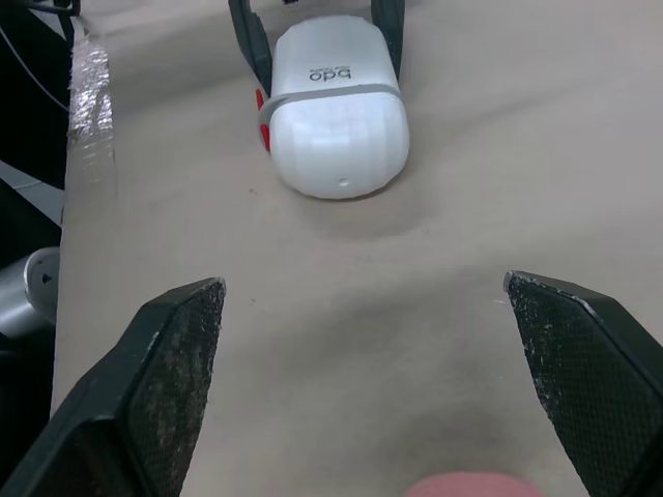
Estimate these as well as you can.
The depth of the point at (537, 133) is twenty-one centimetres.
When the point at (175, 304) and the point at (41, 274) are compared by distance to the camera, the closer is the point at (175, 304).
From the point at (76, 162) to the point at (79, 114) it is four centimetres.
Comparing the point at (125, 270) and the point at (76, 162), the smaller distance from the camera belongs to the point at (125, 270).
